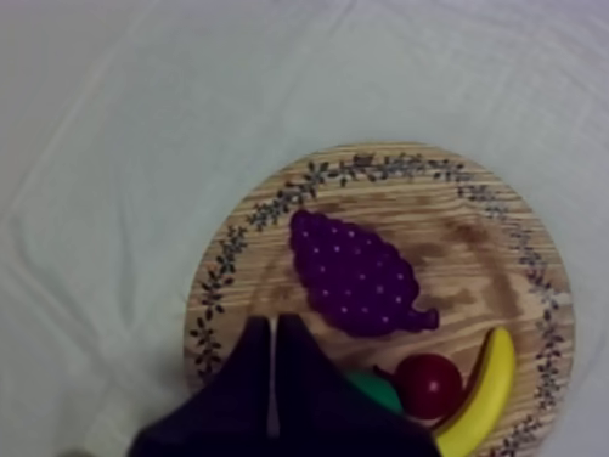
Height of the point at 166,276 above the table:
0 cm
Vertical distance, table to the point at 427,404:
4 cm
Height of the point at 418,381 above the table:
4 cm
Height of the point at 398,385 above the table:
3 cm
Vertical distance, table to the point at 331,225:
4 cm
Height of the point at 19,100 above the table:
6 cm
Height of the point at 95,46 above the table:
2 cm
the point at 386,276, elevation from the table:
5 cm
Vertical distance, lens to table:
38 cm
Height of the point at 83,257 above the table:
0 cm
